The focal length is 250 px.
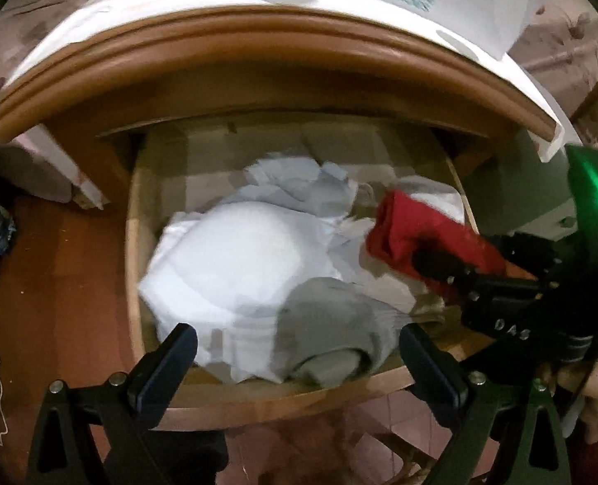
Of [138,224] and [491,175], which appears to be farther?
[491,175]

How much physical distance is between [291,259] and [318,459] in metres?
0.561

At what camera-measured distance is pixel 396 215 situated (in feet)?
0.525

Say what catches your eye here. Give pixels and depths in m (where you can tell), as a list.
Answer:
- red underwear (401,224): 0.161 m
- wooden drawer (130,253): 0.185 m
- grey garment (326,323)
- big white garment (236,253): 0.174 m

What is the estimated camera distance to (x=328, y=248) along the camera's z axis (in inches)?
8.50

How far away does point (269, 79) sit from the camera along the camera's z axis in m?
0.139

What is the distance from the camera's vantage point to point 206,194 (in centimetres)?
28.2

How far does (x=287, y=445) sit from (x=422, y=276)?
1.759 ft

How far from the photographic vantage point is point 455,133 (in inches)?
10.25

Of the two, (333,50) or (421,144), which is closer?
(333,50)

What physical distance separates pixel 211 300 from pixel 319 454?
1.804ft

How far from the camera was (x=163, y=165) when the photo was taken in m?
0.271

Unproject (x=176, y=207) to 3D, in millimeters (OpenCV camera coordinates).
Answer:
(-143, -41, 271)

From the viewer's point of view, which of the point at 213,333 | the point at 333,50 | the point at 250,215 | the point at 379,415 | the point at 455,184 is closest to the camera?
the point at 333,50

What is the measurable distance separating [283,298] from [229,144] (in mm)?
225

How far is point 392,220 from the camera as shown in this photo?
162mm

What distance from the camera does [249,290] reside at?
17.1 cm

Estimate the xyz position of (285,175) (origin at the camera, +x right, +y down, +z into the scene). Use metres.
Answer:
(-0.014, -0.072, 0.263)
